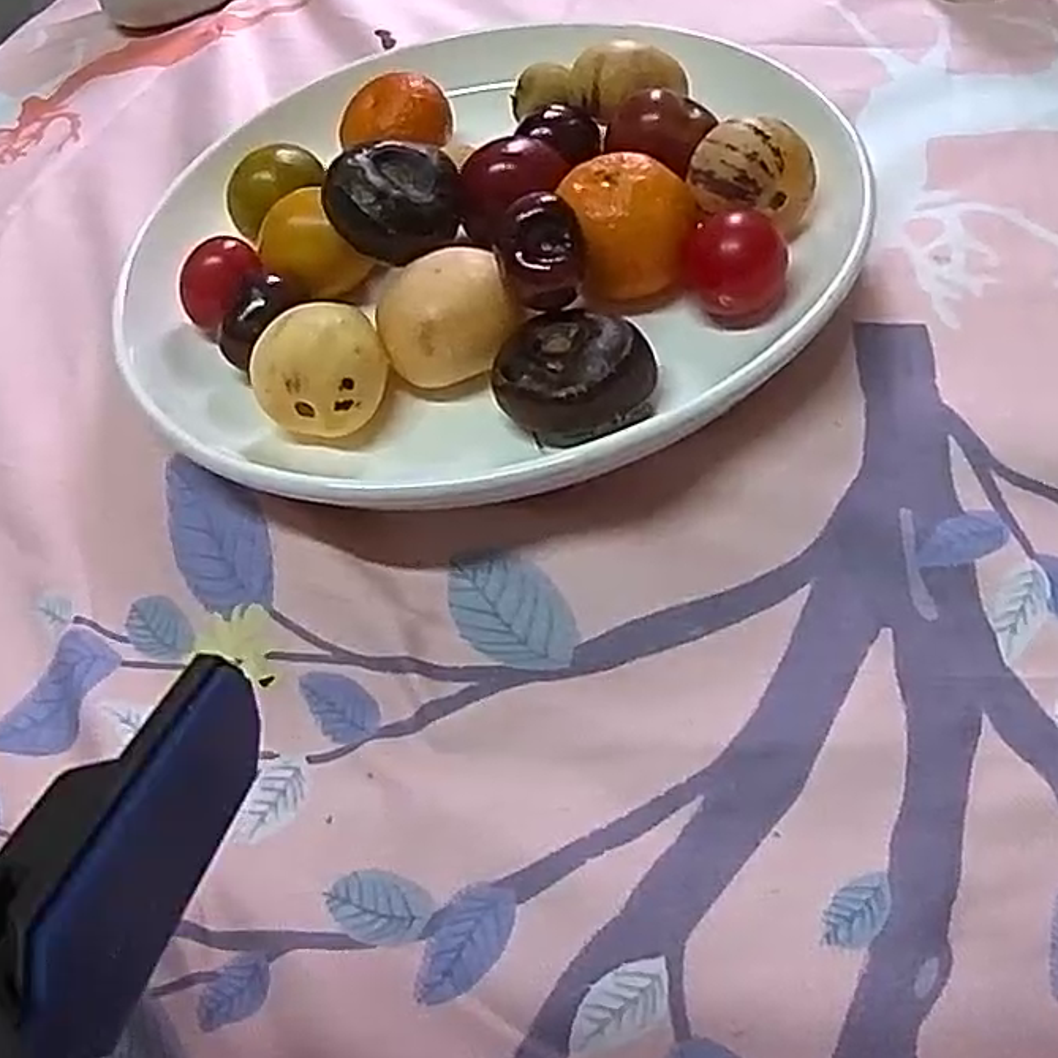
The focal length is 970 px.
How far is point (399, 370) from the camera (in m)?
0.28
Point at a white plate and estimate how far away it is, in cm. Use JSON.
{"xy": [402, 448], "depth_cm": 26.9}
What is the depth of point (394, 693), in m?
0.22
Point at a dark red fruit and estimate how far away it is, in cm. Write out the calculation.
Position in the image: (736, 256)
Edge pixels: (734, 211), (734, 321)
Span in pixels = 321 − 211 = 110 px
Physical span ≈ 3.3 cm
Distance = focal length × physical span / span in pixels = 970 × 3.3 / 110 = 29.1 cm
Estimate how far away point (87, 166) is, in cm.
42.5
